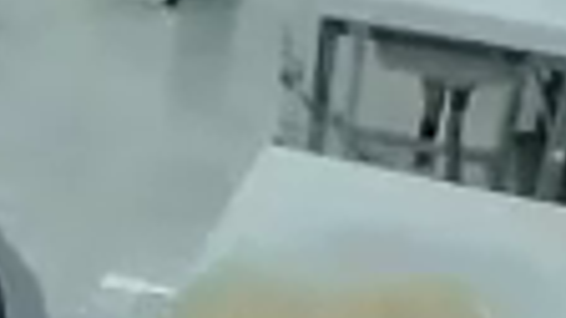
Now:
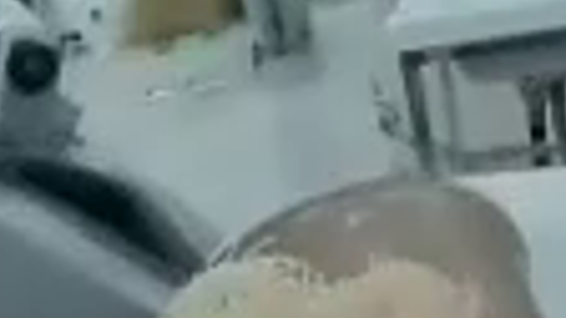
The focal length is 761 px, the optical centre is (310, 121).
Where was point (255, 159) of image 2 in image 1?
[153, 61]
